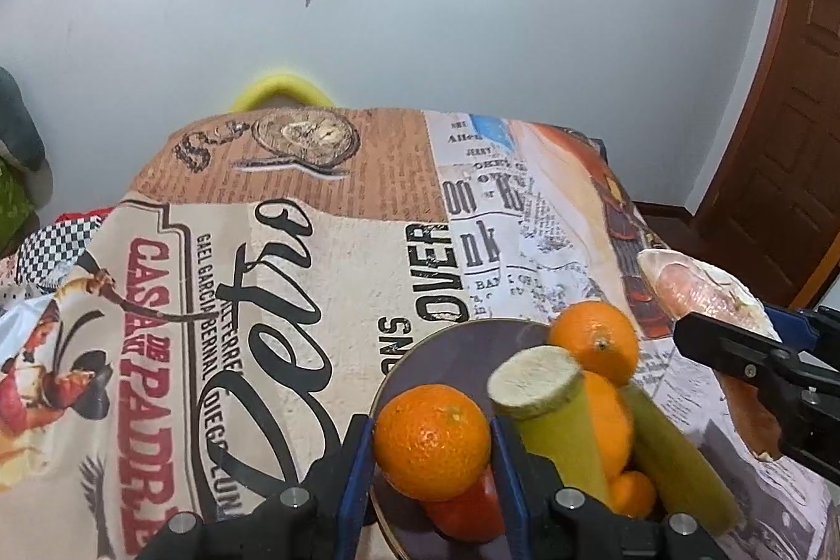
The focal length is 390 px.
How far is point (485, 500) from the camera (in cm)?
14.5
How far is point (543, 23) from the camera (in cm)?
95.2
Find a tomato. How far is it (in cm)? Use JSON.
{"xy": [470, 518], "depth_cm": 14.6}
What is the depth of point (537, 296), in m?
0.31
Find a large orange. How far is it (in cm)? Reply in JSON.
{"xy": [432, 433], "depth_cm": 10.2}
